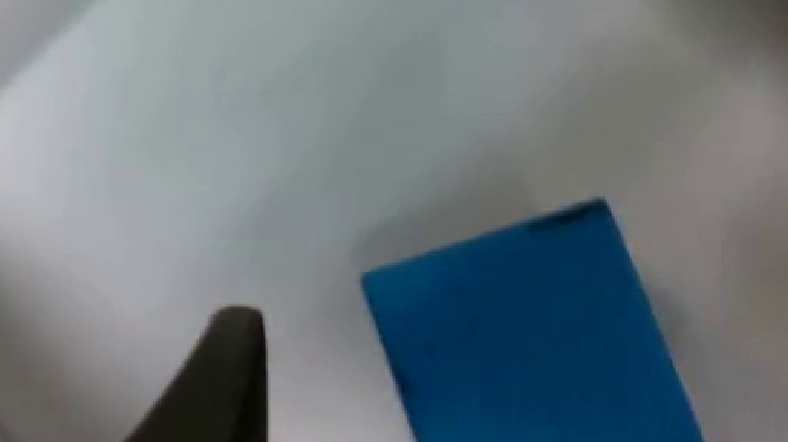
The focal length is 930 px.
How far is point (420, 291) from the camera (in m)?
0.164
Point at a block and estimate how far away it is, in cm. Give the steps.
Location: (531, 331)
Opposite edges: (406, 409), (657, 325)
Span in the image = sqrt((657 - 406)**2 + (409 - 325)**2) = 265 px
Actual span ~ 4.5 cm
Distance = focal length * actual span / span in the image = 930 * 4.5 / 265 = 15.8 cm
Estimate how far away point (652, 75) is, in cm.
23.1
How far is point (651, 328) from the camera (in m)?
0.161
